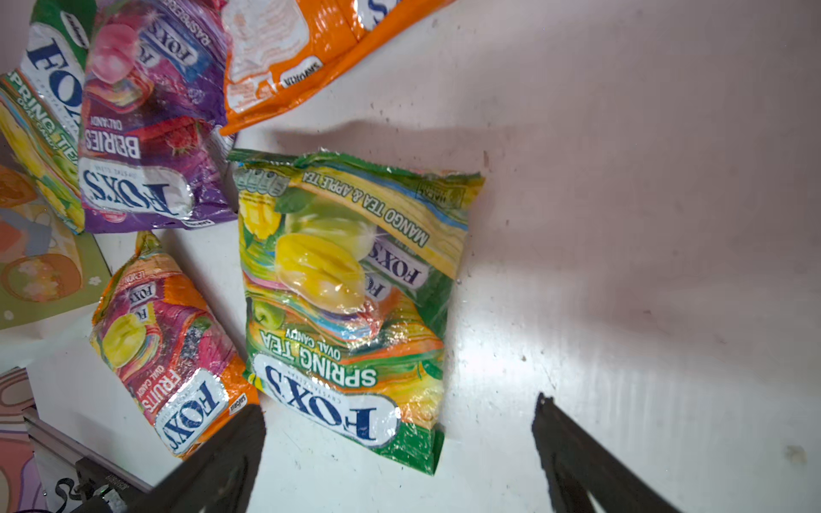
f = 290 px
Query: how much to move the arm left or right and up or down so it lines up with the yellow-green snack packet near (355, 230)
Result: Left 2.0 cm / up 3.9 cm.
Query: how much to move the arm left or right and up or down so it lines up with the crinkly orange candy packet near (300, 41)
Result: Left 4.2 cm / up 10.9 cm.
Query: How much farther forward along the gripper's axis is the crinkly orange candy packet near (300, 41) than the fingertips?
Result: 8.3 cm.
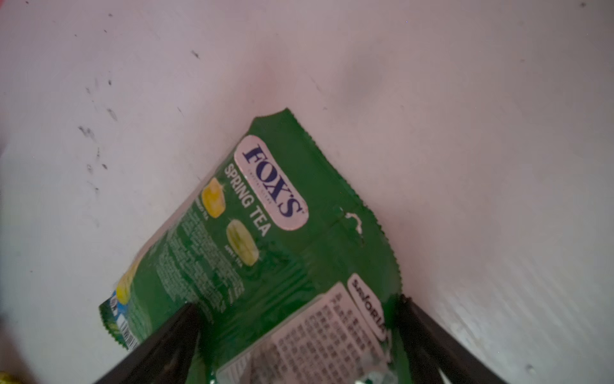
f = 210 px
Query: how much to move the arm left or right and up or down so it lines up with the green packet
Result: Left 1.0 cm / up 3.4 cm.
